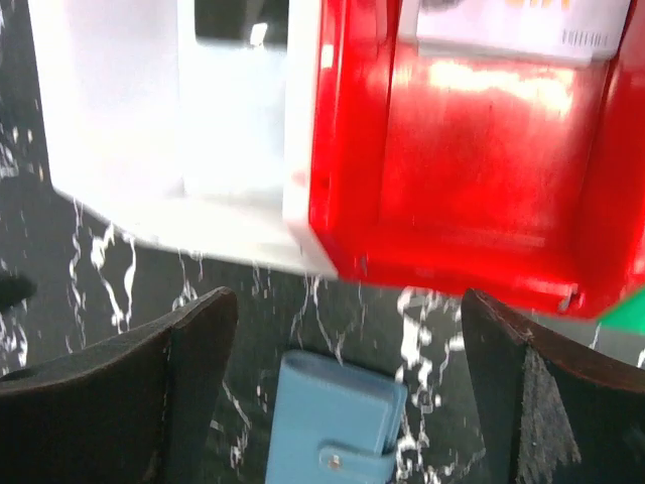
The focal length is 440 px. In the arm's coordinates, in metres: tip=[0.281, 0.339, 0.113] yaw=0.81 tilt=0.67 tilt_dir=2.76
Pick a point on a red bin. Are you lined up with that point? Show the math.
Red bin: at (485, 151)
Spot straight below the gripper: (380, 258)
Gap right in the picture ≈ 0.042 m
Gap up in the picture ≈ 0.044 m
Picture right, in the arm's axes = (cos(yaw), sin(yaw)) = (cos(0.81), sin(0.81)) = (0.689, 0.724)
Picture up, in the arm's axes = (-sin(yaw), cos(yaw)) = (-0.724, 0.689)
Move = gap right · picture right + gap up · picture up = 0.042 · (0.689, 0.724) + 0.044 · (-0.724, 0.689) = (-0.003, 0.061) m
Goal = tip + move = (0.281, 0.339) + (-0.003, 0.061) = (0.278, 0.400) m
Length of the move = √((-0.003)² + 0.061²) = 0.061 m
Lined up (within 0.02 m)? 0.061 ≥ 0.02, so no
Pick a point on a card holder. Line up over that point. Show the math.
Card holder: at (335, 422)
Spot straight below the gripper: (380, 258)
Gap right in the picture ≈ -0.035 m
Gap up in the picture ≈ -0.114 m
Picture right, in the arm's axes = (cos(yaw), sin(yaw)) = (cos(0.81), sin(0.81)) = (0.689, 0.724)
Picture up, in the arm's axes = (-sin(yaw), cos(yaw)) = (-0.724, 0.689)
Move = gap right · picture right + gap up · picture up = -0.035 · (0.689, 0.724) + (-0.114) · (-0.724, 0.689) = (0.058, -0.104) m
Goal = tip + move = (0.281, 0.339) + (0.058, -0.104) = (0.339, 0.235) m
Length of the move = √(0.058² + (-0.104)²) = 0.119 m
Lined up already (within 0.02 m)? 0.119 ≥ 0.02, so no
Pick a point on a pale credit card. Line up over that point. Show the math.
Pale credit card: at (520, 20)
Spot straight below the gripper: (380, 258)
Gap right in the picture ≈ 0.054 m
Gap up in the picture ≈ 0.101 m
Picture right, in the arm's axes = (cos(yaw), sin(yaw)) = (cos(0.81), sin(0.81)) = (0.689, 0.724)
Picture up, in the arm's axes = (-sin(yaw), cos(yaw)) = (-0.724, 0.689)
Move = gap right · picture right + gap up · picture up = 0.054 · (0.689, 0.724) + 0.101 · (-0.724, 0.689) = (-0.036, 0.109) m
Goal = tip + move = (0.281, 0.339) + (-0.036, 0.109) = (0.245, 0.448) m
Length of the move = √((-0.036)² + 0.109²) = 0.115 m
Lined up already (within 0.02 m)? 0.115 ≥ 0.02, so no
